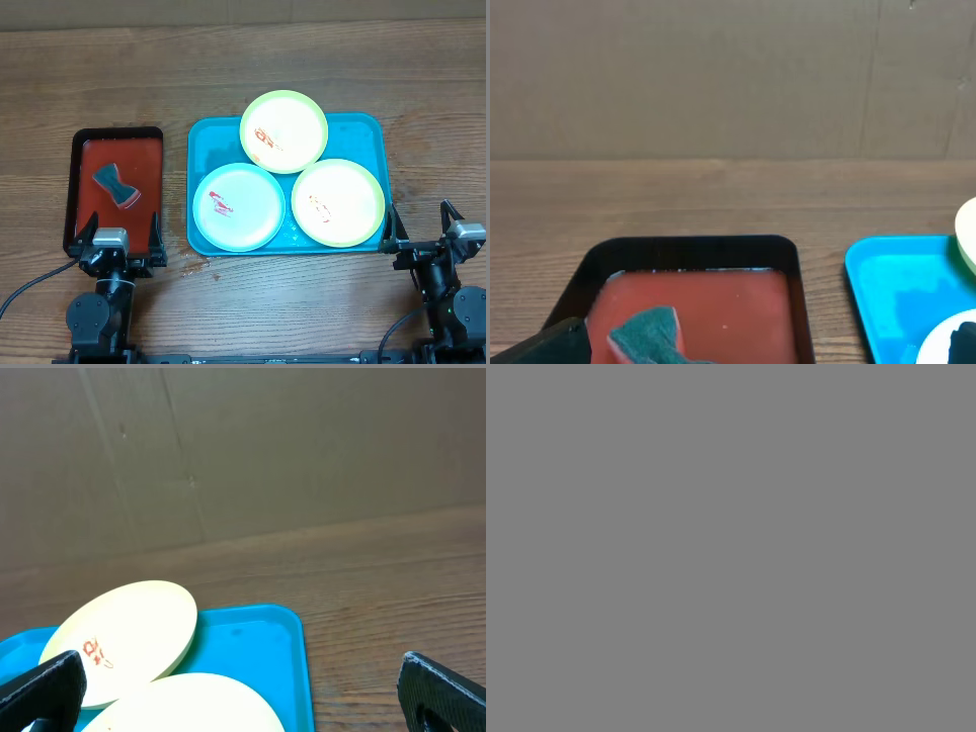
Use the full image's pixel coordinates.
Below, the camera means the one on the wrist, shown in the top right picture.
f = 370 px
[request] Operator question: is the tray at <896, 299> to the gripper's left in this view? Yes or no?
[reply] No
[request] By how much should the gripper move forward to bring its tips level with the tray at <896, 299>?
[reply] 19.3 centimetres
